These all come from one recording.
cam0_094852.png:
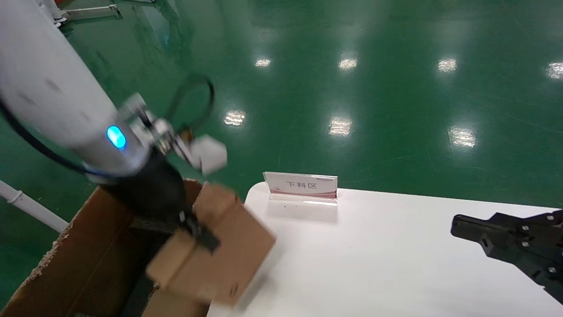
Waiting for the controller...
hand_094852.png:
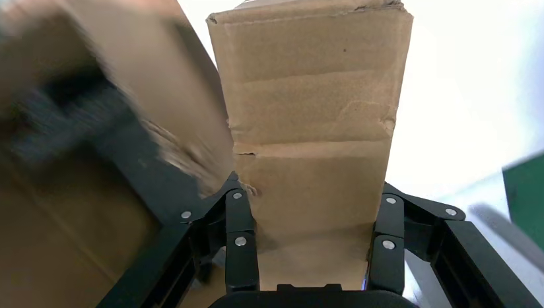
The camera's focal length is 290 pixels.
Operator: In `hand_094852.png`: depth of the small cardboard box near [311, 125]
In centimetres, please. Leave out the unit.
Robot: 9.2
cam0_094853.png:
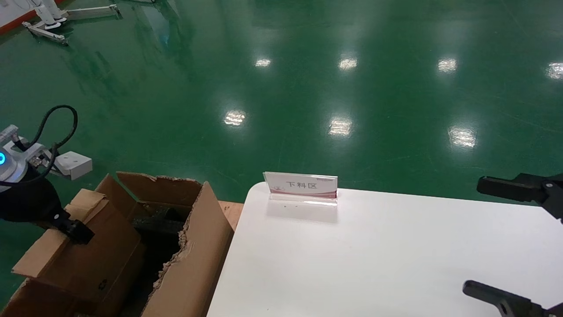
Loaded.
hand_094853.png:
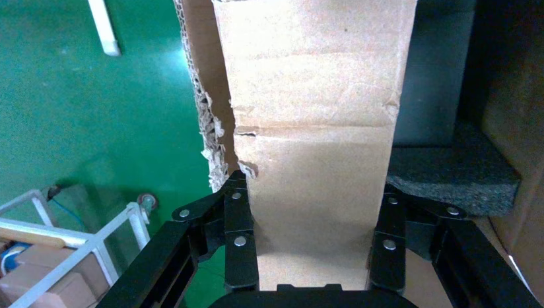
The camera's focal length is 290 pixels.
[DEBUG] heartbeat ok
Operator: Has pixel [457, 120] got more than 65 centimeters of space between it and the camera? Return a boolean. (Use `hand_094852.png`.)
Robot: false
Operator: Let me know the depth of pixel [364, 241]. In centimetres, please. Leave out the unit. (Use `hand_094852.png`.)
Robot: 11.4
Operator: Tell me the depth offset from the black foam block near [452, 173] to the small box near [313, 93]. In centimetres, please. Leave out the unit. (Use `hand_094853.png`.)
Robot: -24.2
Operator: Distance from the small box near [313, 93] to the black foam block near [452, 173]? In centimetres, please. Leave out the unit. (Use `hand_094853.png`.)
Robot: 31.4
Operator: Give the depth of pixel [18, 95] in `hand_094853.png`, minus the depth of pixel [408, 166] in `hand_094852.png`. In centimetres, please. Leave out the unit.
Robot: 104.6
